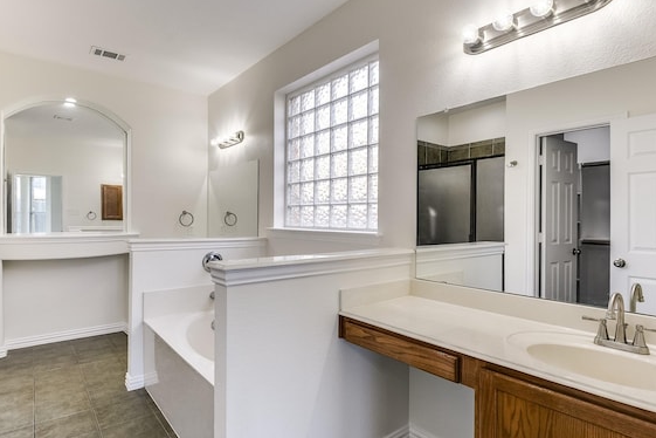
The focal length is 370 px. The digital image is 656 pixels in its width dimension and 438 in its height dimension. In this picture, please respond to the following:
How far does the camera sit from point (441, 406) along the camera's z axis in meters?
1.97

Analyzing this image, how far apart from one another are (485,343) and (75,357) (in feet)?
11.1

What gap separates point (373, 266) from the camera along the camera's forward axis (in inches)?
75.4

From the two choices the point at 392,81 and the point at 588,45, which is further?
the point at 392,81

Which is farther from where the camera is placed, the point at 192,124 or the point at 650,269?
the point at 192,124

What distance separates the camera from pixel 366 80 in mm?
2675

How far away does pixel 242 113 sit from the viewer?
3715 mm

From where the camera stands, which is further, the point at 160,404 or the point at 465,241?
the point at 160,404

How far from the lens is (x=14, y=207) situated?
334cm

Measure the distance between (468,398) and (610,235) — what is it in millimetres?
990

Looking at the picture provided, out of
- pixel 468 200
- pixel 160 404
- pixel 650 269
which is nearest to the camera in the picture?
pixel 650 269

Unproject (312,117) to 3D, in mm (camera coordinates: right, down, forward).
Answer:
(-133, -860, 3135)

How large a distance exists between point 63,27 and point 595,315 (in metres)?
3.80

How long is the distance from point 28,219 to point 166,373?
2.47 metres

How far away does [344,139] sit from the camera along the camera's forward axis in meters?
2.85

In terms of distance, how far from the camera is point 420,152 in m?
2.11

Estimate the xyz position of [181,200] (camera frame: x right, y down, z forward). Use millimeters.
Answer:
(-1679, -208, 4162)

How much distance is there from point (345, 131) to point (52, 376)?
116 inches

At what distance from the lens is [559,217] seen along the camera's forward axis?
62.6 inches

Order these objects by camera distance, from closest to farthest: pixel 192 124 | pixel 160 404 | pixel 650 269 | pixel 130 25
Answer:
pixel 650 269 < pixel 160 404 < pixel 130 25 < pixel 192 124

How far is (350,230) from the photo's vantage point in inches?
108

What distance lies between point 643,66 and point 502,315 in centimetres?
109

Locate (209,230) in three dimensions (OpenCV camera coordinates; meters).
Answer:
(-1.39, 0.13, 4.28)
